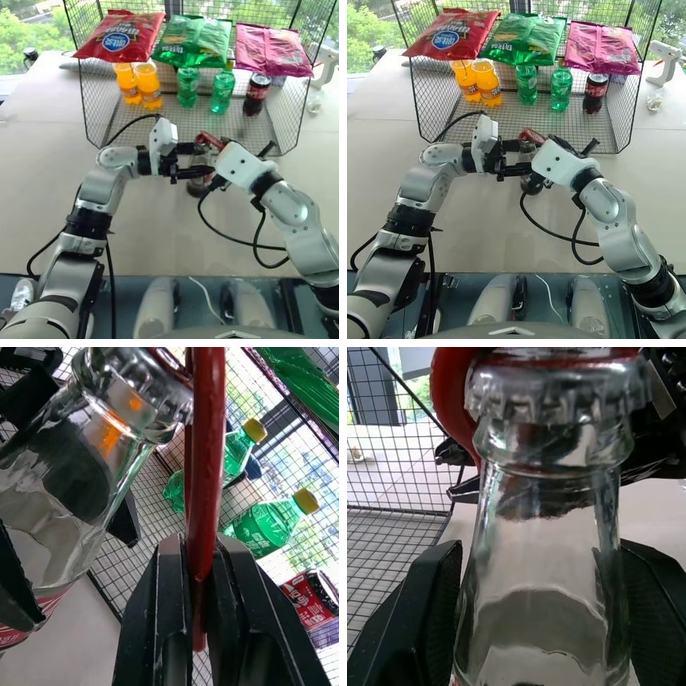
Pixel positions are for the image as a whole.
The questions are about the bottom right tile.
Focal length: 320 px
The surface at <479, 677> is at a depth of 7 cm.
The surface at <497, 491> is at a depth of 7 cm.
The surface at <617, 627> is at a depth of 7 cm.
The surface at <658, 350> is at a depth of 11 cm.
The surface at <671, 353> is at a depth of 11 cm.
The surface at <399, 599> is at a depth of 7 cm.
